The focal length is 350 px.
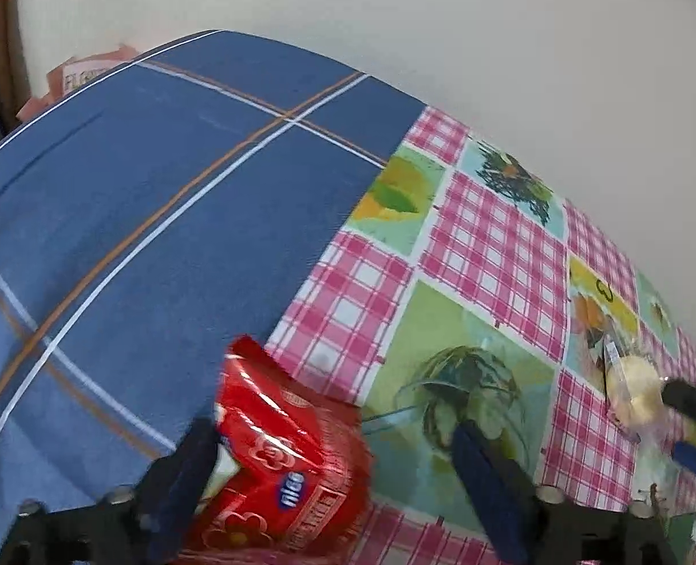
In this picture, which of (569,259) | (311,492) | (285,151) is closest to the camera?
(311,492)

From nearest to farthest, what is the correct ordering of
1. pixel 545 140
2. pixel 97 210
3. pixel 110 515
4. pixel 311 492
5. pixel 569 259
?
pixel 110 515, pixel 311 492, pixel 97 210, pixel 569 259, pixel 545 140

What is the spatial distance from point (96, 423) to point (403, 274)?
17.4 centimetres

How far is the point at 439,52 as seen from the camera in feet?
0.986

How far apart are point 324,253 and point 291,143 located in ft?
0.329

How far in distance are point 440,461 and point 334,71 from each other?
0.364 metres

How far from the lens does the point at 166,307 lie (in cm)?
14.8

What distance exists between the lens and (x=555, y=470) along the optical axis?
164 mm

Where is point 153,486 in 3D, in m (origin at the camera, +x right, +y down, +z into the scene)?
(-0.044, 0.045, 0.061)

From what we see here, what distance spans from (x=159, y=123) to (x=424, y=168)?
0.670 feet

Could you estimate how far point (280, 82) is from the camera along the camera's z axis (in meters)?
0.286

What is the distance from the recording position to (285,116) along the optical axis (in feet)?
0.837

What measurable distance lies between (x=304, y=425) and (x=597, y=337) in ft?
0.848

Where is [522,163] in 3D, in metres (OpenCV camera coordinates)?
(0.188, -0.134, 0.333)

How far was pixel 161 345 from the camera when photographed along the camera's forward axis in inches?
5.44

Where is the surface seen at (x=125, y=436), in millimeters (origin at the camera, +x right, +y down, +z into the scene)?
(-91, 60, 112)

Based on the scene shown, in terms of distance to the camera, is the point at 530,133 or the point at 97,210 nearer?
the point at 97,210

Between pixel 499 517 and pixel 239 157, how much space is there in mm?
231

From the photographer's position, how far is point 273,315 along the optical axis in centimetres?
16.3

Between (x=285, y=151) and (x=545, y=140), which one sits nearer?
(x=285, y=151)

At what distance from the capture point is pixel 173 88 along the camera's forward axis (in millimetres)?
244

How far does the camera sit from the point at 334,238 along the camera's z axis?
0.651ft

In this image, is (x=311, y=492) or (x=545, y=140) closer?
(x=311, y=492)
